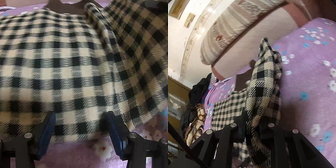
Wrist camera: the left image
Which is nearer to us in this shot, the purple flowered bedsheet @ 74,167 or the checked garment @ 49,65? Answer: The purple flowered bedsheet sits closer.
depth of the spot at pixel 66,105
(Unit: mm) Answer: Maybe 124 millimeters.
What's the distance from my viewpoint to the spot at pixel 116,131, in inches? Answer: The depth is 3.2 inches.
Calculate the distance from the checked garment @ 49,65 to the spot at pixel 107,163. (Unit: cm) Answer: roughly 14.0 centimeters
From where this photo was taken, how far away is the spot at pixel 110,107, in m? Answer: 0.133 meters or so.
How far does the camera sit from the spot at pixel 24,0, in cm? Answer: Depth: 33.0 centimeters.
